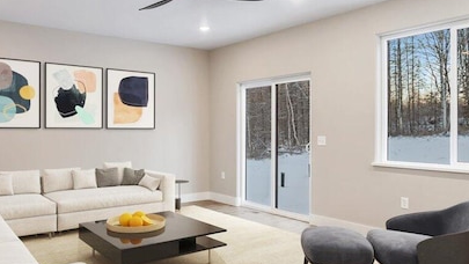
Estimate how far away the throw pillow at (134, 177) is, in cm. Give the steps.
Edge pixels: (122, 175), (144, 175)
True size ~ 32.1 cm
Size in the image = 144 - 122 = 22 px
Focal length ~ 390 px
Distance = focal length * true size / size in the image = 390 * 32.1 / 22 = 569.0 cm
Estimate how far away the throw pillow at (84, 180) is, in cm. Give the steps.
Edge pixels: (72, 178), (96, 178)
True size ~ 33.0 cm
Size in the image = 96 - 72 = 24 px
Distance = focal length * true size / size in the image = 390 * 33.0 / 24 = 536.2 cm
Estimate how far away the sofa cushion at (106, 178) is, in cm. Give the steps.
Edge pixels: (95, 177), (121, 177)
True size ~ 36.4 cm
Size in the image = 121 - 95 = 26 px
Distance = focal length * true size / size in the image = 390 * 36.4 / 26 = 546.0 cm
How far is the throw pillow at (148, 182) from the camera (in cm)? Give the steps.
Edge pixels: (140, 179), (159, 186)
True size ~ 28.8 cm
Size in the image = sqrt((159 - 140)**2 + (186 - 179)**2) = 20 px
Distance = focal length * true size / size in the image = 390 * 28.8 / 20 = 561.6 cm
